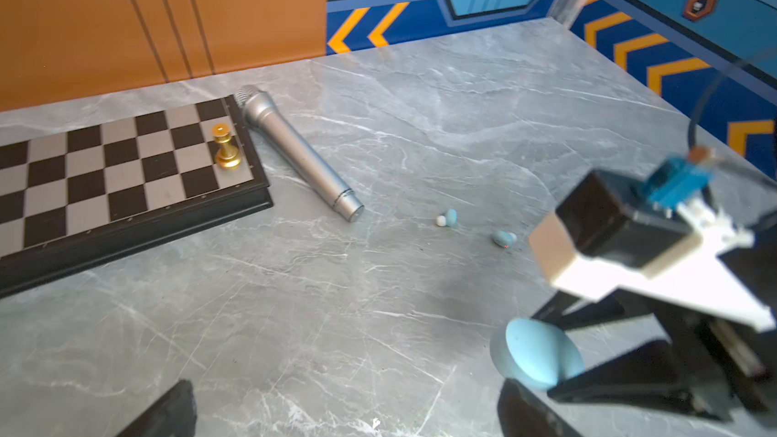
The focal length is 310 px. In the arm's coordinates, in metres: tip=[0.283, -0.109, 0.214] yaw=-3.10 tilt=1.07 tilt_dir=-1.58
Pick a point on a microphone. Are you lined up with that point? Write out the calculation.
Microphone: at (262, 114)
Where the gripper would land if it went straight down: (325, 432)
Gap right in the image ≈ -0.093 m
Gap up in the image ≈ 0.325 m
Image right, in the arm's axes = (cos(yaw), sin(yaw)) = (cos(-3.10), sin(-3.10)) = (-0.999, -0.042)
Image up, in the arm's axes = (-sin(yaw), cos(yaw)) = (0.042, -0.999)
Move = gap right × image right + gap up × image up = -0.093 × (-0.999, -0.042) + 0.325 × (0.042, -0.999) = (0.107, -0.321) m
New position = tip + move = (0.283, -0.109) + (0.107, -0.321) = (0.390, -0.430) m
Distance to move = √(0.107² + (-0.321)²) = 0.338 m
Lined up (within 0.02 m)? 0.338 ≥ 0.02, so no
